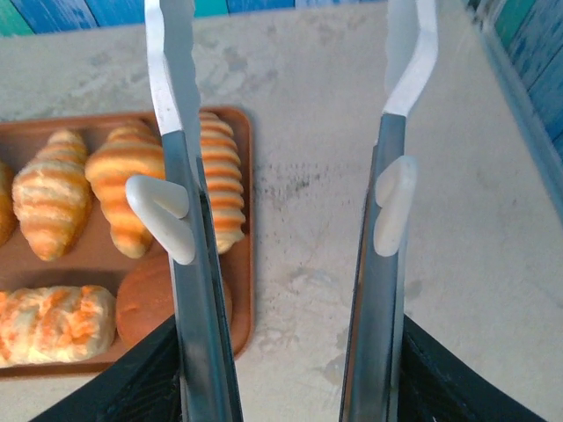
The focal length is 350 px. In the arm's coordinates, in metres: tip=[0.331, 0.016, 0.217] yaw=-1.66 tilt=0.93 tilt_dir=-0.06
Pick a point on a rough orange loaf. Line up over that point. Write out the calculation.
Rough orange loaf: pixel (220, 151)
Where the gripper would land: (299, 358)
Gap right in the picture: about -0.070 m
Gap up in the picture: about 0.179 m
Picture right, in the arm's axes = (cos(yaw), sin(yaw)) = (cos(-1.66), sin(-1.66)) = (-0.089, -0.996)
Picture up, in the arm's axes = (-sin(yaw), cos(yaw)) = (0.996, -0.089)
Move = gap right * picture right + gap up * picture up = -0.070 * (-0.089, -0.996) + 0.179 * (0.996, -0.089) = (0.185, 0.054) m
New position = tip + move = (0.331, 0.016) + (0.185, 0.054) = (0.516, 0.070) m
Distance to move = sqrt(0.185^2 + 0.054^2) = 0.193 m
Lined up already (within 0.02 m)? 0.193 >= 0.02, so no
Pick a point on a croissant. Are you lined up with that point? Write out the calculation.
Croissant: pixel (51, 193)
Where the gripper would land: (299, 358)
Gap right in the picture: about -0.223 m
Gap up in the picture: about 0.137 m
Picture right, in the arm's axes = (cos(yaw), sin(yaw)) = (cos(-1.66), sin(-1.66)) = (-0.089, -0.996)
Picture up, in the arm's axes = (-sin(yaw), cos(yaw)) = (0.996, -0.089)
Move = gap right * picture right + gap up * picture up = -0.223 * (-0.089, -0.996) + 0.137 * (0.996, -0.089) = (0.156, 0.210) m
New position = tip + move = (0.331, 0.016) + (0.156, 0.210) = (0.487, 0.226) m
Distance to move = sqrt(0.156^2 + 0.210^2) = 0.262 m
Lined up (within 0.02 m)? 0.262 >= 0.02, so no
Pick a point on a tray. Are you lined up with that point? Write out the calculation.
Tray: pixel (94, 263)
Where the gripper would land: (299, 358)
Gap right in the picture: about -0.192 m
Gap up in the picture: about 0.083 m
Picture right, in the arm's axes = (cos(yaw), sin(yaw)) = (cos(-1.66), sin(-1.66)) = (-0.089, -0.996)
Picture up, in the arm's axes = (-sin(yaw), cos(yaw)) = (0.996, -0.089)
Move = gap right * picture right + gap up * picture up = -0.192 * (-0.089, -0.996) + 0.083 * (0.996, -0.089) = (0.100, 0.184) m
New position = tip + move = (0.331, 0.016) + (0.100, 0.184) = (0.431, 0.200) m
Distance to move = sqrt(0.100^2 + 0.184^2) = 0.209 m
Lined up (within 0.02 m)? 0.209 >= 0.02, so no
